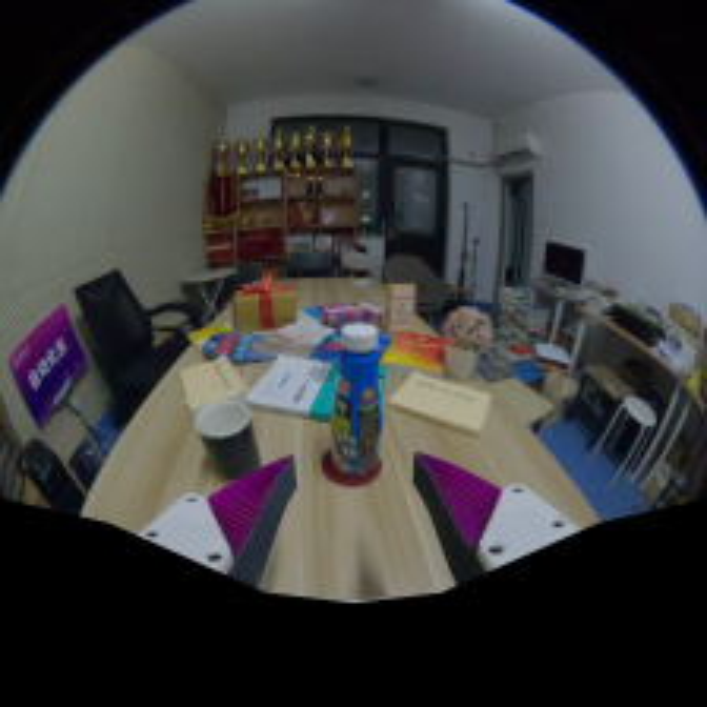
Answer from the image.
With x growing to the right, is centre_x minus the dark grey cup's x less than zero? Answer: no
If the dark grey cup were pushed directly away from the centre of the photo, which way would it move in the image, right or left? Answer: left
